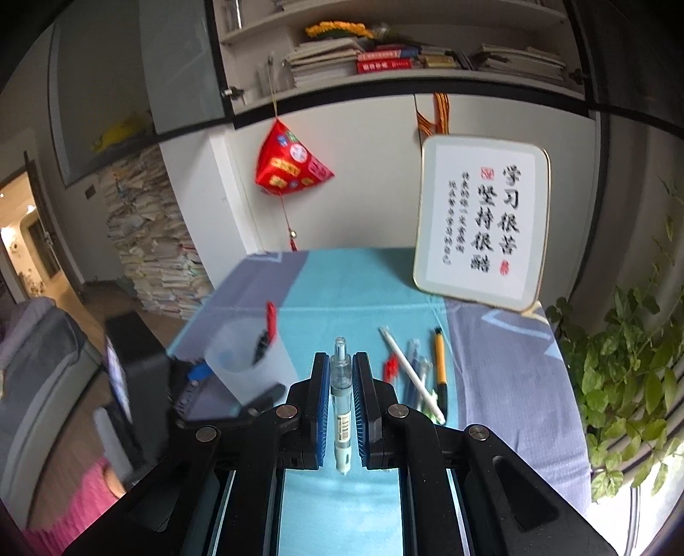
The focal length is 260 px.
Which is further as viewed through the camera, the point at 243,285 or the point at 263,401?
the point at 243,285

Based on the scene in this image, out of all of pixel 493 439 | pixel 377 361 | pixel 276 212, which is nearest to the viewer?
pixel 493 439

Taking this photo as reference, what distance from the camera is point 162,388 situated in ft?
0.386

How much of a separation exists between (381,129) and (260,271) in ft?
1.423

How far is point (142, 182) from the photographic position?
32.34 inches

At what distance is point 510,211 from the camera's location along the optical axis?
0.292 m

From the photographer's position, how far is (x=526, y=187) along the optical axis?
270 mm

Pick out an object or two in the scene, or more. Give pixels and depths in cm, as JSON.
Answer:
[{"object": "pale pen", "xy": [342, 402], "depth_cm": 12.7}]

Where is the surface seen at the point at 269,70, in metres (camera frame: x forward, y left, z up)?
(0.518, 0.197, 0.615)

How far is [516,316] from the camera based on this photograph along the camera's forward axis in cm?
30.8

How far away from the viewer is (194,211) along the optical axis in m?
0.743

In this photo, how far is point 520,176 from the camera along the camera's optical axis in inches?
10.67

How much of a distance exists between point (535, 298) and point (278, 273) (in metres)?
0.449

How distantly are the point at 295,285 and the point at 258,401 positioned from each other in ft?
0.917

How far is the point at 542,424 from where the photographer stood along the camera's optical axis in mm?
186

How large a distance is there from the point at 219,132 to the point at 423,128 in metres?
0.551

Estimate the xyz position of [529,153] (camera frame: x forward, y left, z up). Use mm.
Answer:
(254, -261, 191)

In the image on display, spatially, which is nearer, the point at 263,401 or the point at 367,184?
the point at 263,401
